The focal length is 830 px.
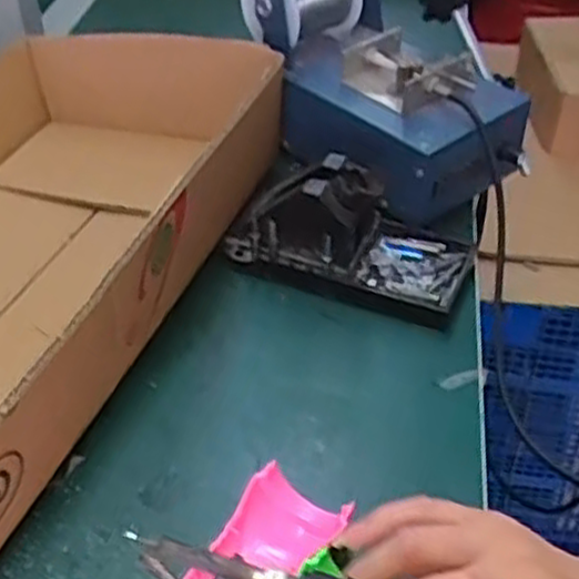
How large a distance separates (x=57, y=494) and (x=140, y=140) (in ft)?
1.071

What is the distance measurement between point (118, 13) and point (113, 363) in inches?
23.82

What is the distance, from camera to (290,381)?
497 mm

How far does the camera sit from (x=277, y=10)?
0.606 metres

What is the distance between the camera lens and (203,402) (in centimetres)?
47.7

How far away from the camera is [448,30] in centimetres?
64.3

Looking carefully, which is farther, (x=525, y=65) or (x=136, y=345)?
(x=525, y=65)

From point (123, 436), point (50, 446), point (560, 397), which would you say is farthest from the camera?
point (560, 397)

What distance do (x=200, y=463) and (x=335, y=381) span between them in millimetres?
97

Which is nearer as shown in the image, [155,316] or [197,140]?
[155,316]

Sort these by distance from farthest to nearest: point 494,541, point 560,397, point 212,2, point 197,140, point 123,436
point 560,397, point 212,2, point 197,140, point 123,436, point 494,541

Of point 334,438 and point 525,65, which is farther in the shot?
point 525,65

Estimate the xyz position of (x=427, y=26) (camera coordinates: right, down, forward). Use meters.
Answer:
(0.109, -0.208, 0.657)

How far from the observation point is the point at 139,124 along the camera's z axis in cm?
65.9

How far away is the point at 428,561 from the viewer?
0.315 m

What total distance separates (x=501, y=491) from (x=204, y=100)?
0.743 m

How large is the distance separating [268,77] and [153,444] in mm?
264

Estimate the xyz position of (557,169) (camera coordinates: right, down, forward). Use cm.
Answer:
(32.3, -14.5, 99.8)

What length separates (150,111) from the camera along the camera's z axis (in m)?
0.640

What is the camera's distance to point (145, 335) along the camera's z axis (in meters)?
0.475

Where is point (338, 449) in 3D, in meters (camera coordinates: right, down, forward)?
(0.027, 0.087, 0.451)

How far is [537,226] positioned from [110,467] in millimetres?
711

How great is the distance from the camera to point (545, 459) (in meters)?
1.064
